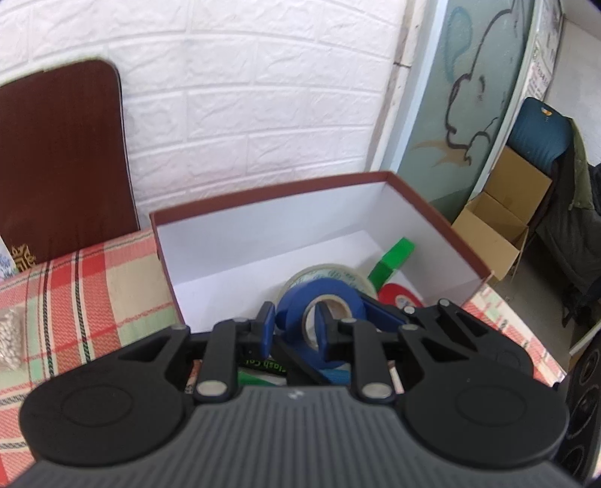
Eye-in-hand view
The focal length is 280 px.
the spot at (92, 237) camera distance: 0.31 m
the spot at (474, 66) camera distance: 0.58 m
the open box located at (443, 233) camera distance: 0.29 m
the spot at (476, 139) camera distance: 0.88 m
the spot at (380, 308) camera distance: 0.17 m
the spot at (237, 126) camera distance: 0.38 m
